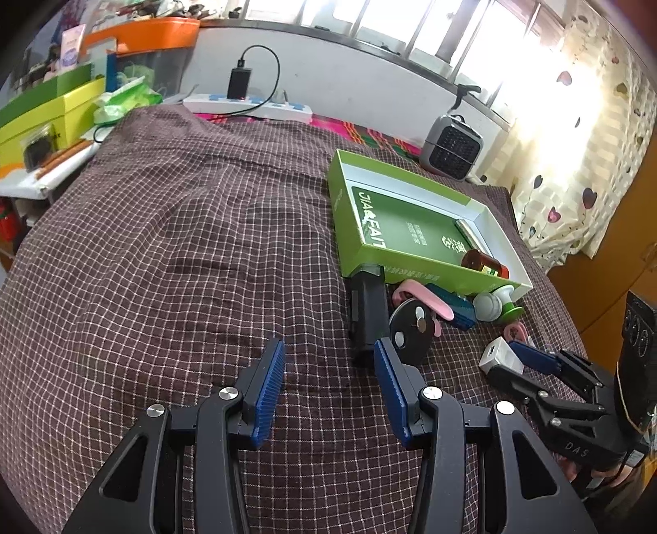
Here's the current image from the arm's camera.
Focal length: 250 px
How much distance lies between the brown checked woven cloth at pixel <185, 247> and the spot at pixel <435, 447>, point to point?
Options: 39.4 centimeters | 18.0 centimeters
18.0 centimeters
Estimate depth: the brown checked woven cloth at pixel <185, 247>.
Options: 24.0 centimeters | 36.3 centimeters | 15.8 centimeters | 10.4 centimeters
15.8 centimeters
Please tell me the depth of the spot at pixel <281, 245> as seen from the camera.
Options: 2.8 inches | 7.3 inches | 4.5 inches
7.3 inches
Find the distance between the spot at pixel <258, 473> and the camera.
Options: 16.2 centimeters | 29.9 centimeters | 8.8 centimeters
8.8 centimeters
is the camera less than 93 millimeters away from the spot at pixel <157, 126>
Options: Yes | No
No
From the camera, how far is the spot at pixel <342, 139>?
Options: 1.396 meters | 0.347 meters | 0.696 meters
0.347 meters
